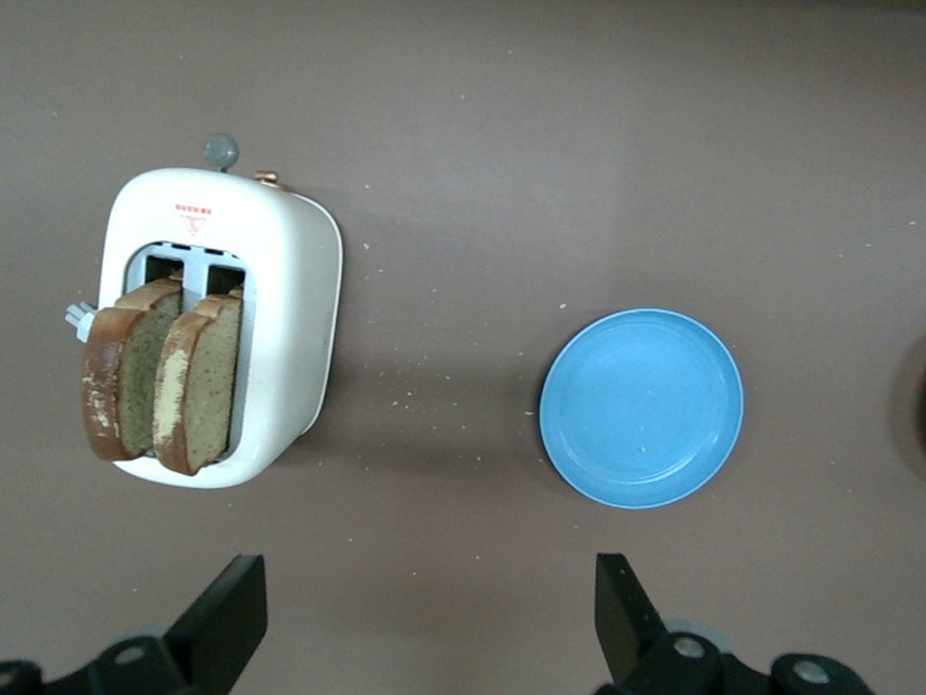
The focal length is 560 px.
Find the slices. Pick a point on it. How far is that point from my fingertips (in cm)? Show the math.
Where the fingertips would meet: pixel (432, 565), depth ≈ 16.4 cm
Slices: pixel (161, 377), depth ≈ 31.3 cm
Forward = object depth − fingertip depth = 31.3 − 16.4 = 14.9 cm
Right of the fingertips ≈ -16.2 cm
Down from the fingertips ≈ -4.9 cm
Total distance = √(forward² + right² + down²) = √(14.9² + (-16.2)² + (-4.9)²) = 22.5 cm
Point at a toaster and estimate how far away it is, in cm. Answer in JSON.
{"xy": [297, 317], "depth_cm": 40.2}
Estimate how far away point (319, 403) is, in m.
0.531
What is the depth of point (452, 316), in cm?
54.4
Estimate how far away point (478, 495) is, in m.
0.572
